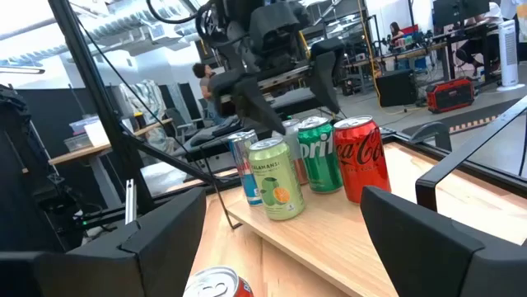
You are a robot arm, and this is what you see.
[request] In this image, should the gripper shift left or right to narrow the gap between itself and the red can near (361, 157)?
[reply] right
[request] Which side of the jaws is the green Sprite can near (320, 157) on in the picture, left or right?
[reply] right
